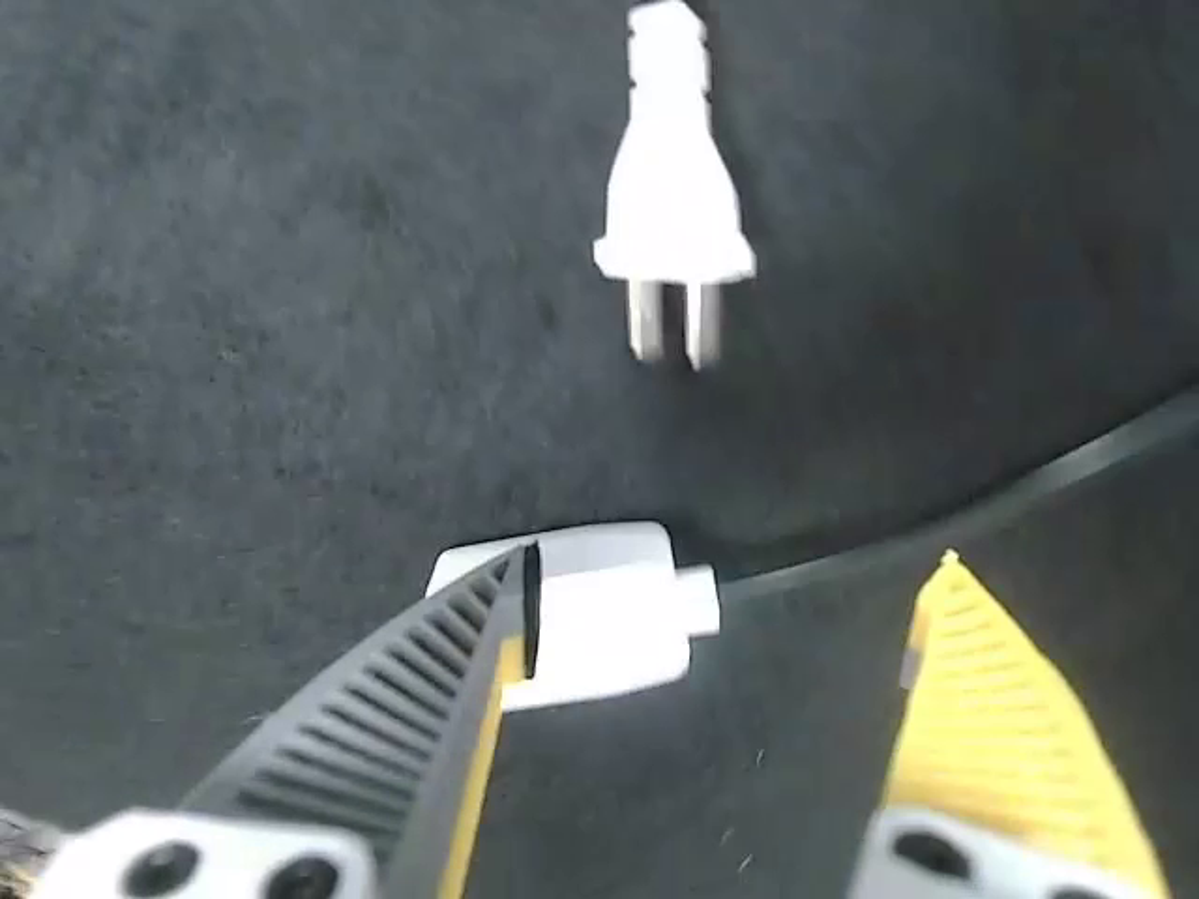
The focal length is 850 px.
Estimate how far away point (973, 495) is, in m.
0.169
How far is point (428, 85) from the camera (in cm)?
13.3
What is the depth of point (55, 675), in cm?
19.2
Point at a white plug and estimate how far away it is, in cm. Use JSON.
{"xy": [673, 197], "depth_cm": 13.0}
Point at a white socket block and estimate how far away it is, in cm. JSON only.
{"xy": [589, 609], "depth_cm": 16.4}
